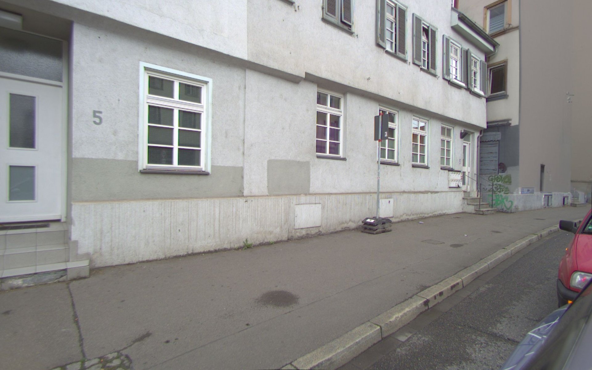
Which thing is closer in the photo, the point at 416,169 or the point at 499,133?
the point at 416,169

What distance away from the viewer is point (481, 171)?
14470mm

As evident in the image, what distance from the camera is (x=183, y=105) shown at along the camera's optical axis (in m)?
5.36

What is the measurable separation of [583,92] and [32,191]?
23.8 meters

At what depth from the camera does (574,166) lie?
55.3ft

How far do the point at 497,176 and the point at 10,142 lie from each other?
16591 mm

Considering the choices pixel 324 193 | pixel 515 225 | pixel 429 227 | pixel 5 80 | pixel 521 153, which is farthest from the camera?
pixel 521 153

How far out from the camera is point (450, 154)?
479 inches

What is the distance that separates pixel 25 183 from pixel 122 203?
5.27ft

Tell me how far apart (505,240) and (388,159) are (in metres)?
3.58

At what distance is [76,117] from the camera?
4349mm

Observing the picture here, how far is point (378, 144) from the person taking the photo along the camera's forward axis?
8.40 meters

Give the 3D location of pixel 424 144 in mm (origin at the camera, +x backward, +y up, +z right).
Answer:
(-10828, 1267, 4680)

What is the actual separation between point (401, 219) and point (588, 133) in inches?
589

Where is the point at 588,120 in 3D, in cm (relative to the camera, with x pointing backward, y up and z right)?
(-1696, 325, 1641)

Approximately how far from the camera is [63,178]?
4.82 m

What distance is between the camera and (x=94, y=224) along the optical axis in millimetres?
4329

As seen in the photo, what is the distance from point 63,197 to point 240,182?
2875 millimetres

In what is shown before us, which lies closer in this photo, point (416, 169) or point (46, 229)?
point (46, 229)

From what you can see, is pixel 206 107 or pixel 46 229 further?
pixel 206 107

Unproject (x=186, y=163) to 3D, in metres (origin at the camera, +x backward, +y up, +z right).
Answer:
(-5.44, 0.30, -1.88)

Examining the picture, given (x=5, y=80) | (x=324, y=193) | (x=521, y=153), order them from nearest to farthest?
(x=5, y=80) → (x=324, y=193) → (x=521, y=153)

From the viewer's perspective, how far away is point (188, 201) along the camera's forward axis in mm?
5201
